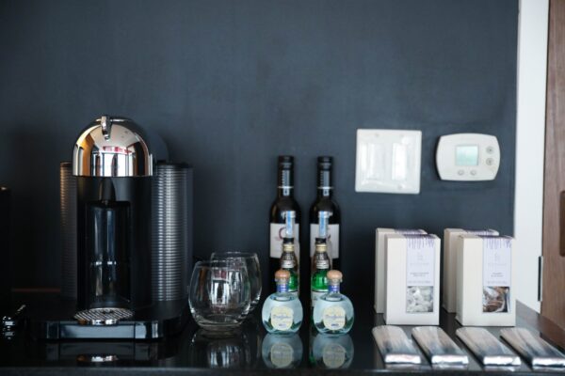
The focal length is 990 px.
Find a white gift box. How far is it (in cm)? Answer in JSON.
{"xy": [411, 279], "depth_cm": 156.7}
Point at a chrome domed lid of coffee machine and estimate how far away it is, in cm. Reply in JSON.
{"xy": [112, 149], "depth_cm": 148.6}
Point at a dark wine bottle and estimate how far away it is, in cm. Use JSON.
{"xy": [279, 215], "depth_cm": 178.9}
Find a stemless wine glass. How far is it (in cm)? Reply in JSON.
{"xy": [219, 294], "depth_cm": 150.3}
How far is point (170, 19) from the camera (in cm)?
183.4
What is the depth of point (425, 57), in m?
1.833
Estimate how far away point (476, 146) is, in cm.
182.7
